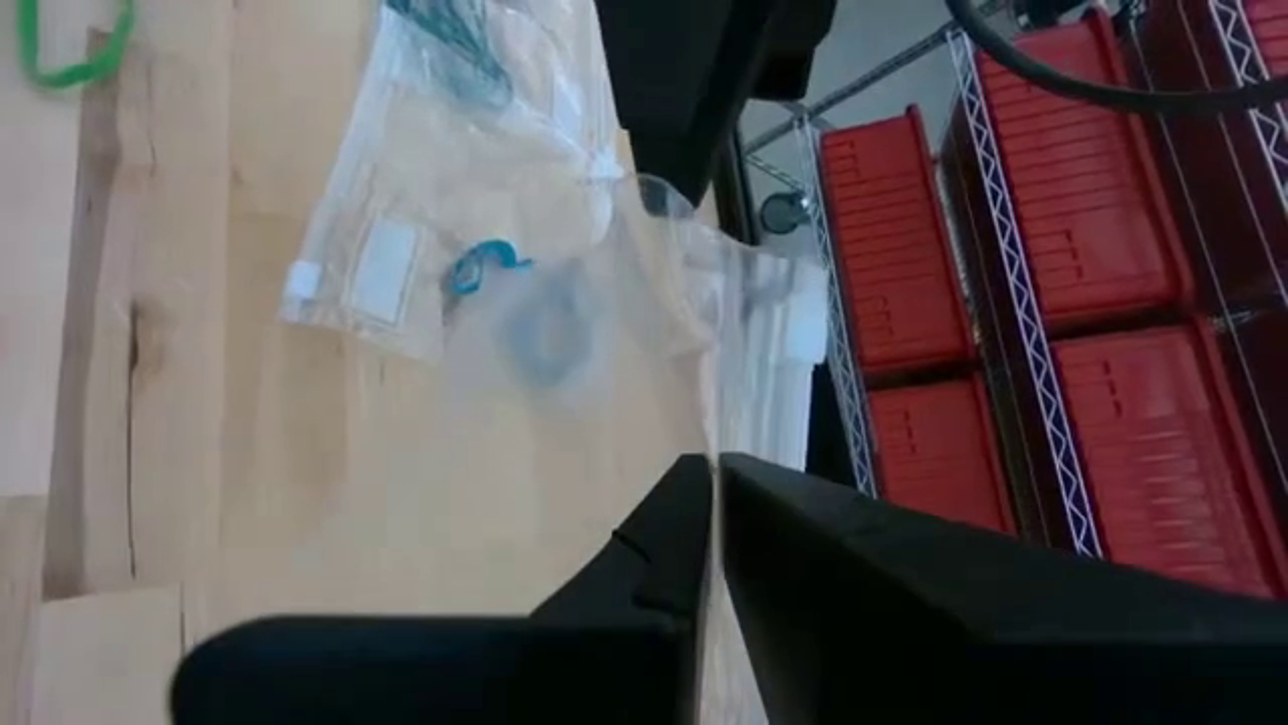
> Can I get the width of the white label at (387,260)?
About 21 mm
